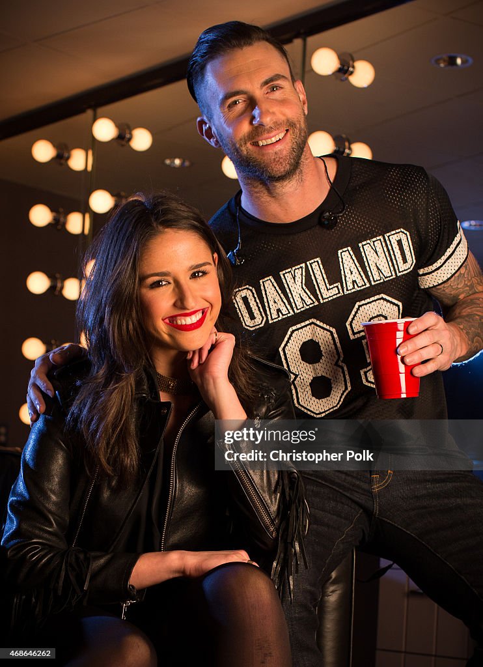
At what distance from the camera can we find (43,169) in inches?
171

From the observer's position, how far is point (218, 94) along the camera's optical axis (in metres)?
2.08

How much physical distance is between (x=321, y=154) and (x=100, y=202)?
135 centimetres

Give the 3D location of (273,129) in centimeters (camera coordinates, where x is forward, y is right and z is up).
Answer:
(198, 8, 49)

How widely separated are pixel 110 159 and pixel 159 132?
14.3 inches

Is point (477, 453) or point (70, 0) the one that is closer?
point (477, 453)

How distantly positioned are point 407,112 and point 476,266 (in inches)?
47.3

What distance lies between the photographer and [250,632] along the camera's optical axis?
142 centimetres

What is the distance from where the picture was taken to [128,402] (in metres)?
1.73

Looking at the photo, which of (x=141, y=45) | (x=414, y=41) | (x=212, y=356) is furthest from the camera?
(x=141, y=45)

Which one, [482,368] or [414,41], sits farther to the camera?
[414,41]

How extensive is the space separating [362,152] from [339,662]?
1.81m

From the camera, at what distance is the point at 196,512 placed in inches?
67.5

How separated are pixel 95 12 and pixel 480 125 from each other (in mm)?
1684

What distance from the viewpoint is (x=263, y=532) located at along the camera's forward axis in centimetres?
164

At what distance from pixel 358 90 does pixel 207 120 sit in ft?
3.88

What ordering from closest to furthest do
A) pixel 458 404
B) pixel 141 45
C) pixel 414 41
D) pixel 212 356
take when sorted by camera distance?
pixel 212 356, pixel 458 404, pixel 414 41, pixel 141 45

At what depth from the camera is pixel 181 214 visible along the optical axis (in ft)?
6.05

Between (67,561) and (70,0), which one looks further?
(70,0)

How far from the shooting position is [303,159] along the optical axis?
79.8 inches

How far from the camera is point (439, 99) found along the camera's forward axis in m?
2.93

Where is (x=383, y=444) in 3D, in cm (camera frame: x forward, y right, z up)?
(186, 32, -25)

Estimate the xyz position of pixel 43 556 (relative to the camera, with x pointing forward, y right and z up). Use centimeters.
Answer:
(153, -37, -42)
